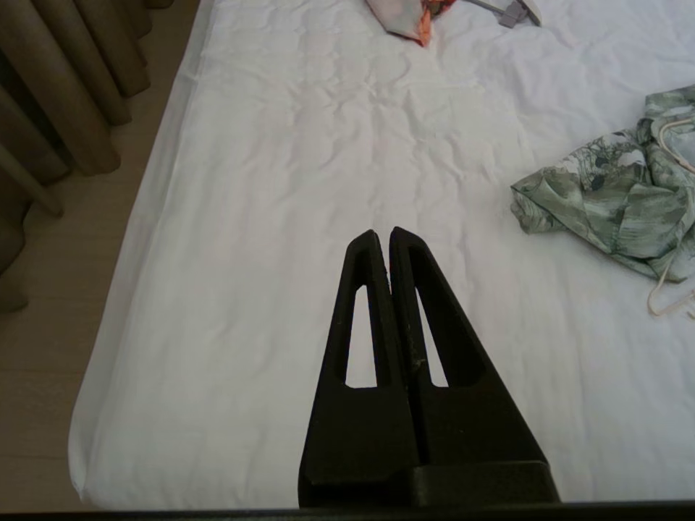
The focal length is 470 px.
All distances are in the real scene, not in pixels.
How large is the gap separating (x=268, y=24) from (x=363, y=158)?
14.76 inches

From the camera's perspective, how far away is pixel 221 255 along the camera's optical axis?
2.219 feet

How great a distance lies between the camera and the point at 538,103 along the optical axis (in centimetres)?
78.3

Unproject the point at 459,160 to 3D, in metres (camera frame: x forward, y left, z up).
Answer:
(0.730, -0.171, 0.154)

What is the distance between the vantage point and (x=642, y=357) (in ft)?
1.875

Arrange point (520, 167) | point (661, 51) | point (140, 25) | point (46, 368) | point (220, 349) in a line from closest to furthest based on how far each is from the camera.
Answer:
point (220, 349), point (520, 167), point (661, 51), point (46, 368), point (140, 25)

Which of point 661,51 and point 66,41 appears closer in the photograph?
point 661,51

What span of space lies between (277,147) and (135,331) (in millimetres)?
354

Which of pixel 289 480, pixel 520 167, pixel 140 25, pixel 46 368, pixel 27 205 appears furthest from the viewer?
pixel 140 25

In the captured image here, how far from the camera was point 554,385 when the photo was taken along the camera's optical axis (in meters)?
0.559

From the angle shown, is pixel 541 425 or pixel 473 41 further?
pixel 473 41

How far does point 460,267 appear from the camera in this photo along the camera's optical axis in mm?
642

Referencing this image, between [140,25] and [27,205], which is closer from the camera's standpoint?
[27,205]

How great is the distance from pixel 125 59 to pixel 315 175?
1171 millimetres

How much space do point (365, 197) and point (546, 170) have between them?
25.8cm

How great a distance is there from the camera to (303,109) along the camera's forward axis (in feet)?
2.604

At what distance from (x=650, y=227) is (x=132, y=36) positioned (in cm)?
162.5

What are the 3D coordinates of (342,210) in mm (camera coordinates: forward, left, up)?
(696, 9, 72)

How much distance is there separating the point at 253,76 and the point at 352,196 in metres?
0.319

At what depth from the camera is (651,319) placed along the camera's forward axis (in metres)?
0.593

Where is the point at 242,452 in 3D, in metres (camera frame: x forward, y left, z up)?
(0.533, 0.121, -0.221)

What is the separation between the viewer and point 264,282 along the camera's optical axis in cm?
65.1

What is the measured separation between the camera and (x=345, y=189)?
2.341 ft
